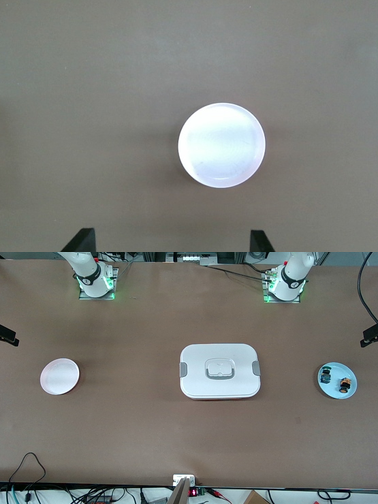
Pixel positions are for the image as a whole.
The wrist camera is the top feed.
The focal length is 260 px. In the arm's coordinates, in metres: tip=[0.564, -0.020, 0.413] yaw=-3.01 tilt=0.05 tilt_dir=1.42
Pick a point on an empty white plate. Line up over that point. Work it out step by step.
Empty white plate: at (220, 145)
Where the gripper would land: (188, 135)
Offset right in the picture ≈ 0.072 m
Offset up in the picture ≈ -0.022 m
Picture right, in the arm's axes = (cos(yaw), sin(yaw)) = (cos(-3.01), sin(-3.01)) = (-0.991, -0.131)
Picture up, in the arm's axes = (-sin(yaw), cos(yaw)) = (0.131, -0.991)
Move = offset right × picture right + offset up × picture up = 0.072 × (-0.991, -0.131) + (-0.022) × (0.131, -0.991) = (-0.074, 0.012) m
Target = tip + move = (0.564, -0.020) + (-0.074, 0.012) = (0.490, -0.008) m
Distance to move = √((-0.074)² + 0.012²) = 0.075 m
Lined up before moving (within 0.02 m)? 0.075 ≥ 0.02, so no
